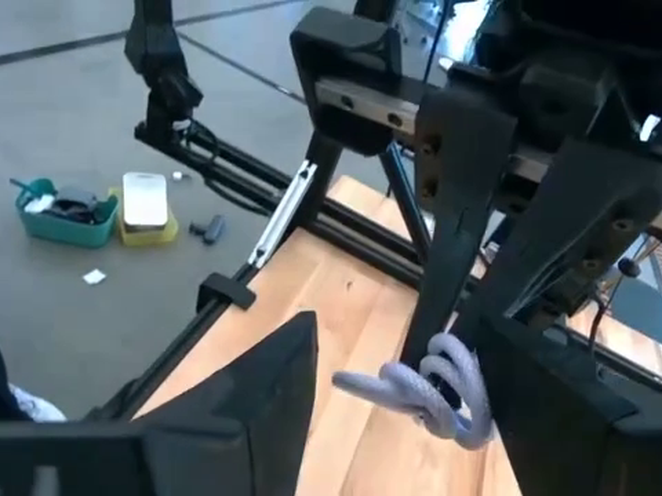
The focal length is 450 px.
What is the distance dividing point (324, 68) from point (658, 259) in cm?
356.7

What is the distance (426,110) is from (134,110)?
2299mm

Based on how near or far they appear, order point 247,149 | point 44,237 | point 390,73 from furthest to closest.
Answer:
1. point 247,149
2. point 44,237
3. point 390,73

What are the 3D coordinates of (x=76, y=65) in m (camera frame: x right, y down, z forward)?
(-1.244, -0.898, 2.274)

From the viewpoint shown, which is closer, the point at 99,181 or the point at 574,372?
the point at 574,372

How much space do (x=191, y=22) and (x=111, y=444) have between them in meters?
3.474

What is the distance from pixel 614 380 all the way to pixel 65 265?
64.29 inches

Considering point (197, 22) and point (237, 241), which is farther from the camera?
point (197, 22)

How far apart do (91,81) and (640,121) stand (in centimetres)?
252.9

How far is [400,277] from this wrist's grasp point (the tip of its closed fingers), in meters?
0.539

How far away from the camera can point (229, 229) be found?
1782mm

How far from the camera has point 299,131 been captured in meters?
2.539

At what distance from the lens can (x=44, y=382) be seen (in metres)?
1.187

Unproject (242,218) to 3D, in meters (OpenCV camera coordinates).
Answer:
(-0.357, -0.120, 1.847)

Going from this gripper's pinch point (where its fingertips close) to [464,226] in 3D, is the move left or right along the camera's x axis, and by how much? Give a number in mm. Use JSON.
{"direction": "right", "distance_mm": 21}

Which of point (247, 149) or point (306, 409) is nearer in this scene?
point (306, 409)

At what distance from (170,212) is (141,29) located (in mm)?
1163

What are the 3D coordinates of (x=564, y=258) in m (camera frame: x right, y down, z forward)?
(0.076, 0.003, 0.141)

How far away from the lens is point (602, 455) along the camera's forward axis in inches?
2.31

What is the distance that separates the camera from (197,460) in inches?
1.70

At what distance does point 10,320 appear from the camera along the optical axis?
1.276 metres

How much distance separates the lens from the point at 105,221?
149.2 cm

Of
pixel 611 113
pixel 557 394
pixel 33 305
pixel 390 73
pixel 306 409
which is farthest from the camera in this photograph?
pixel 33 305

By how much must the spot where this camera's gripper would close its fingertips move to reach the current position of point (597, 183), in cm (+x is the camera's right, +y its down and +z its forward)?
(5.4, -3.7, 0.7)

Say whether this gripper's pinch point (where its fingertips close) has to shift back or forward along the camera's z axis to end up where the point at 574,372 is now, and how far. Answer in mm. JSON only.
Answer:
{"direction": "back", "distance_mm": 37}

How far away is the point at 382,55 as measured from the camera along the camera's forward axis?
0.152 metres

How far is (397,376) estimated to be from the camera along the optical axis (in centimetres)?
10.6
